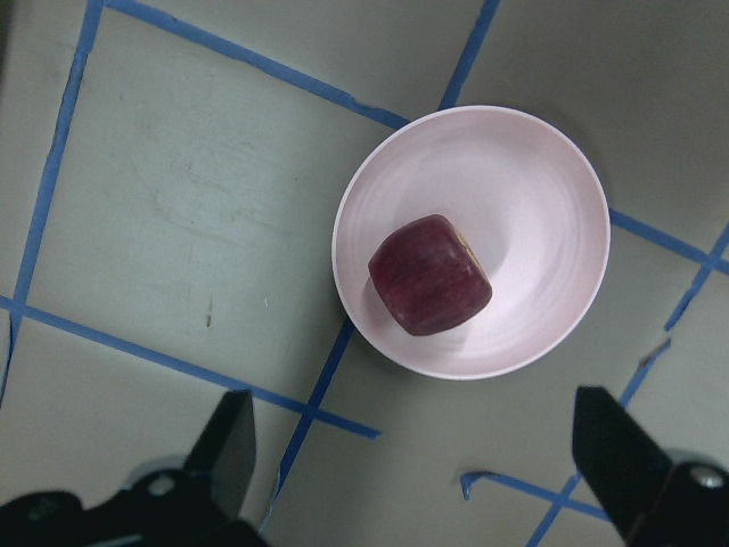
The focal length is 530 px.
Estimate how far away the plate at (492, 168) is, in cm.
37.4
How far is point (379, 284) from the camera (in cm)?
34.0
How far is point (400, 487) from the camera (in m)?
0.465
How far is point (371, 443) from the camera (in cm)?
45.0
